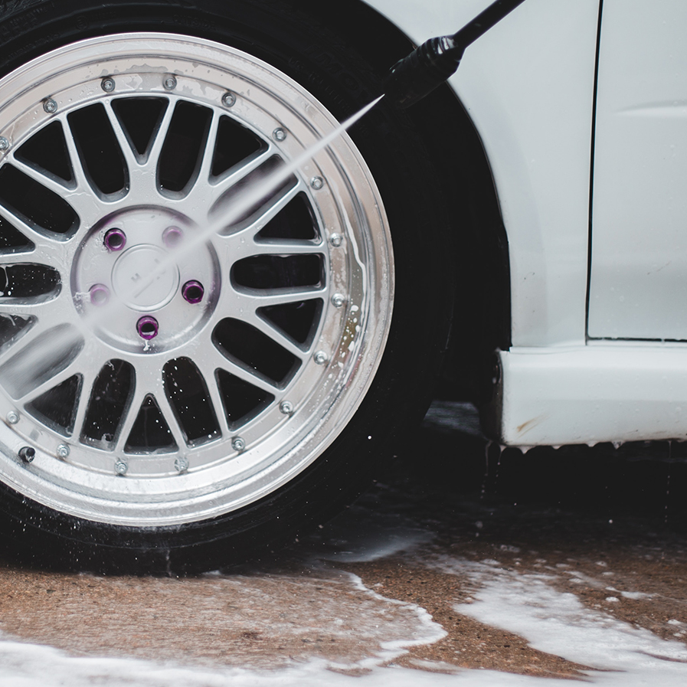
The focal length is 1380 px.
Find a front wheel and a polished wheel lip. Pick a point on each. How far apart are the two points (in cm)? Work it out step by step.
Front wheel: pixel (146, 292), depth ≈ 138.6 cm
Polished wheel lip: pixel (181, 466), depth ≈ 140.6 cm
Difference across the image ≈ 18.0 cm
Depth difference = 140.6 − 138.6 = 2.0 cm
Straight-line distance = √(difference across the image² + depth difference²) = √(18.0² + 2.0²) = 18.1 cm
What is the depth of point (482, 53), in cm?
132.5
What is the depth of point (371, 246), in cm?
138.3
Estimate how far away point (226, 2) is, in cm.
133.4
